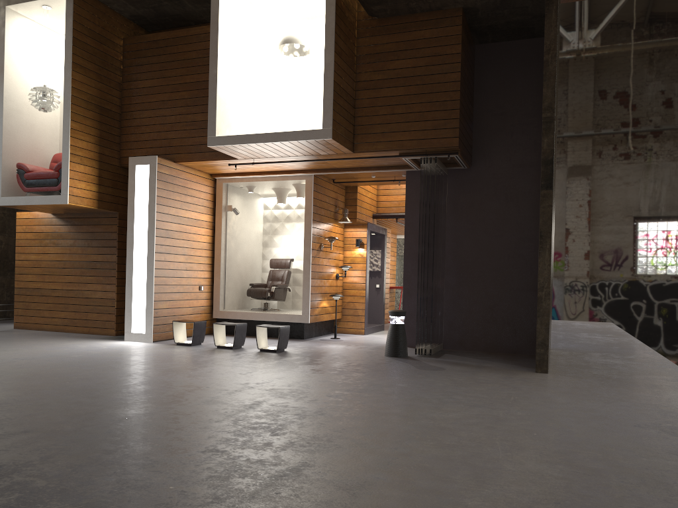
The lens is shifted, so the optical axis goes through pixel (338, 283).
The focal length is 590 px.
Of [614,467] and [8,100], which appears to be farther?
[8,100]

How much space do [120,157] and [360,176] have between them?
4.35 meters

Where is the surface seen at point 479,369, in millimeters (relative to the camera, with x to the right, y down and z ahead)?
(1821, 1121, 7624)

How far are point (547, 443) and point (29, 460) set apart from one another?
3.36 meters

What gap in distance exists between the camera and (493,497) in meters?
3.04

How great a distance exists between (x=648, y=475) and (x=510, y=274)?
623 cm

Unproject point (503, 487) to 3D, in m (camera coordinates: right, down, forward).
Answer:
(0.90, 1.12, 3.21)

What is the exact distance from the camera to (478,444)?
406 centimetres

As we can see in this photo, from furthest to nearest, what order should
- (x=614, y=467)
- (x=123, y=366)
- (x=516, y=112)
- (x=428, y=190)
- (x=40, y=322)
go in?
(x=40, y=322) > (x=516, y=112) > (x=428, y=190) > (x=123, y=366) > (x=614, y=467)

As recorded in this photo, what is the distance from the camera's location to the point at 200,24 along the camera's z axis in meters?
10.8

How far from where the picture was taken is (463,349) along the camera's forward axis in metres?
9.76

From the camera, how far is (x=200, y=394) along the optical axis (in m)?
5.51

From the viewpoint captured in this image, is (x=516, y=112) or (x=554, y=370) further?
(x=516, y=112)

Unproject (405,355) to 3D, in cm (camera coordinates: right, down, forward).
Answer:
(98, 107, 867)

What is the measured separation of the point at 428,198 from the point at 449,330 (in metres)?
2.33

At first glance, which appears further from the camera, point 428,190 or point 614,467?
point 428,190

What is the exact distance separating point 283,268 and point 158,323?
3182 millimetres

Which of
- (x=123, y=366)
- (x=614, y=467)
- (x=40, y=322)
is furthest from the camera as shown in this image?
(x=40, y=322)

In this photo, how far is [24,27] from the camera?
33.7 feet

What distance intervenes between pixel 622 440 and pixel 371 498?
2290 mm

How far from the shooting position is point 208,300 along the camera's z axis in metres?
11.2

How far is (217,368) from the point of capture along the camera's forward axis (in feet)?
23.4

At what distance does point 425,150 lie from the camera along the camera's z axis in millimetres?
8658
